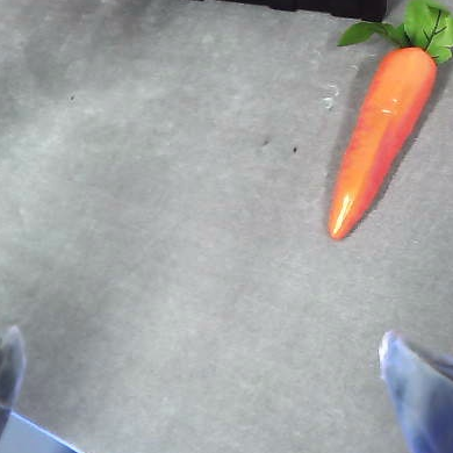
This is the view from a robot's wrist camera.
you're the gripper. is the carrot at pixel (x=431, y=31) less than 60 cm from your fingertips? yes
